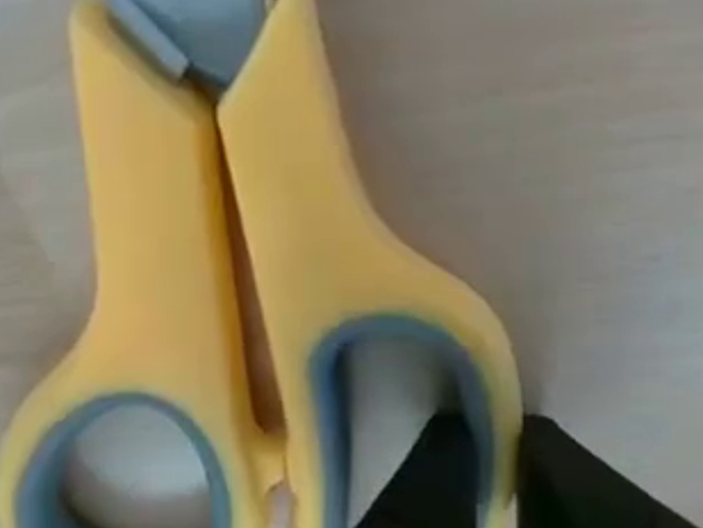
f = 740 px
Along the camera's viewing axis, the spot at (626,365) is 9 centimetres out.
The distance of the yellow scissors at pixel (196,342) from the spot at (572,333) is about 5 centimetres.
In this image, the depth of the spot at (692,108) is roughly 8 centimetres.
Seen from the camera, the spot at (28,240) lies at a depth of 9 centimetres.
The depth of the yellow scissors at pixel (196,342) is 9 centimetres.
The spot at (80,403) sits 10 centimetres from the camera.
The distance from the spot at (28,240) to the spot at (540,456) is 6 centimetres.
